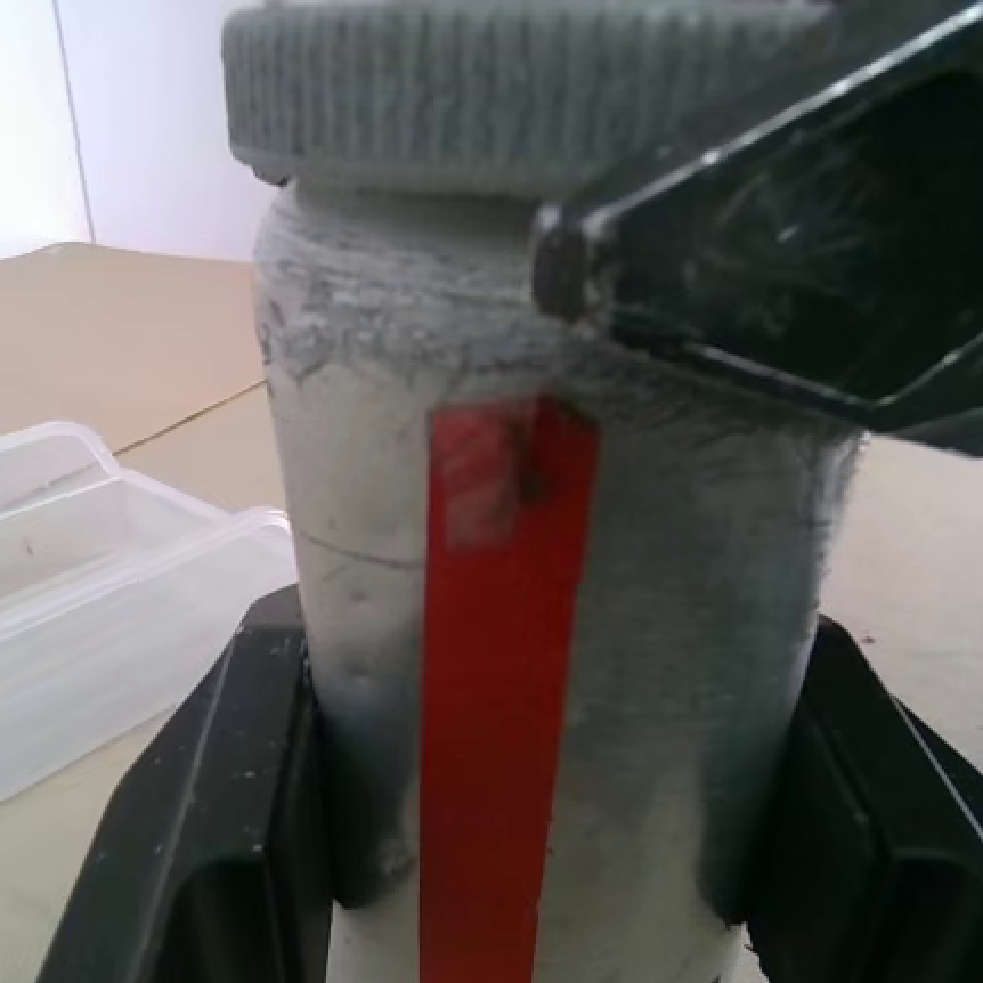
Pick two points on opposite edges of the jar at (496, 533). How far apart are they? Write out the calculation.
Real size ≈ 3.8 cm
Edge pixels: (298, 551), (840, 502)
Size in the image = √((840 - 298)² + (551 - 502)²) = 544 px
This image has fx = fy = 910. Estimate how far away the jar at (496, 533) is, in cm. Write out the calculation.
Distance = focal length × real size / size in the image = 910 × 3.8 / 544 = 6.4 cm
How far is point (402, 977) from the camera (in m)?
0.079
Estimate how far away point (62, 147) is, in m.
0.773
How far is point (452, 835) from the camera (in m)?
0.066
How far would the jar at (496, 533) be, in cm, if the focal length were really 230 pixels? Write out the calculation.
Distance = focal length × real size / size in the image = 230 × 3.8 / 544 = 1.6 cm
